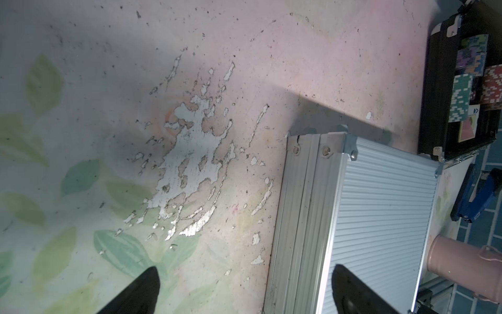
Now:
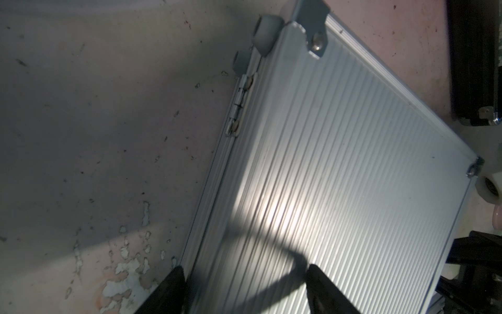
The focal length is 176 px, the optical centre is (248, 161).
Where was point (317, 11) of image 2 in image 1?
moved
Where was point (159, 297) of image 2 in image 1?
on the gripper
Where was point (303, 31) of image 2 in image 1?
moved
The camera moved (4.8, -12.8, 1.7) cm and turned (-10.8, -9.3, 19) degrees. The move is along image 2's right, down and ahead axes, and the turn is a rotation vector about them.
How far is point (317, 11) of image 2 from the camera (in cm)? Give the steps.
Same point in image 1: it moved, so can't triangulate
Estimated depth ≈ 7.6 cm
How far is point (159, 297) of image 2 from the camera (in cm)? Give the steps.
Same point in image 1: it moves with the camera, so can't triangulate
Estimated depth ≈ 6.8 cm
